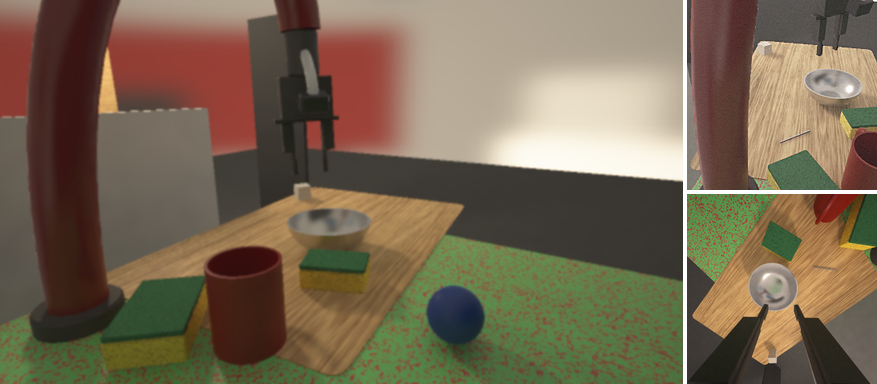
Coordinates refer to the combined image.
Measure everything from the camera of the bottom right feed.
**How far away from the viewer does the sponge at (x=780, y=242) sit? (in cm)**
The camera is 16.3 centimetres from the sponge at (x=780, y=242).

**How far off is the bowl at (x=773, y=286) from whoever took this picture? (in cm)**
22.3 centimetres from the camera.

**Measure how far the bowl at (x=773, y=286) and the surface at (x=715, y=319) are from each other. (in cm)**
It comes to 27.9 centimetres.

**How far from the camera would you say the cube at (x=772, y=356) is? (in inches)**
I'd say 10.9 inches.

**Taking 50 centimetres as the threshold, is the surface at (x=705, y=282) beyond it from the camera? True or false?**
true

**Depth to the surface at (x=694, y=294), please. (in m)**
Somewhere near 0.966 metres.

